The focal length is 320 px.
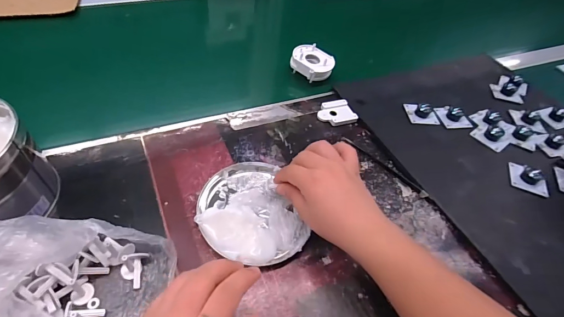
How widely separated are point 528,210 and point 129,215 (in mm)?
480

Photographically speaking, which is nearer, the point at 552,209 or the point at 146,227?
the point at 146,227

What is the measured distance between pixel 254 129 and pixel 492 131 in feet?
1.146

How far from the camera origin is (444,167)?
18.07 inches

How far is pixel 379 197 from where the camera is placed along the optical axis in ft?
1.363

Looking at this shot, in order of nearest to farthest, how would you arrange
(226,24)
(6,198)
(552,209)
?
(6,198) < (552,209) < (226,24)

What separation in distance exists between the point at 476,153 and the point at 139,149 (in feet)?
1.522

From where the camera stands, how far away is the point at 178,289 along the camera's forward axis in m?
0.217

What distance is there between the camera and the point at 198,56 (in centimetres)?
83.6

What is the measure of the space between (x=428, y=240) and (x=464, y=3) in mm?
738

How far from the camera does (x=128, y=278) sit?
304 mm

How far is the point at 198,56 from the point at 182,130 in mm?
470

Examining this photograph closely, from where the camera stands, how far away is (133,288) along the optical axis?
0.298 meters

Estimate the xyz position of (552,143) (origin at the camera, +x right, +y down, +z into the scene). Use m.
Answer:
(0.382, -0.022, 0.496)

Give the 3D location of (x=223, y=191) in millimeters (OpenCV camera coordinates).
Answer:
(-73, 40, 382)

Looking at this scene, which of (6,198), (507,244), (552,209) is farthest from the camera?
(552,209)

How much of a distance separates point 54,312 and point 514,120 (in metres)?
0.659

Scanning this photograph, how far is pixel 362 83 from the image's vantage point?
59.1 centimetres

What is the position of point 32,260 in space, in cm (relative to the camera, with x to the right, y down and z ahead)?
(-19.0, 7.7, 22.8)

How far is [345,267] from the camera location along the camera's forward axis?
0.347 meters

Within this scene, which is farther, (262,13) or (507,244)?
(262,13)

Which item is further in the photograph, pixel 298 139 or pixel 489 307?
pixel 298 139

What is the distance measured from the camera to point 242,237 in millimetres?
329
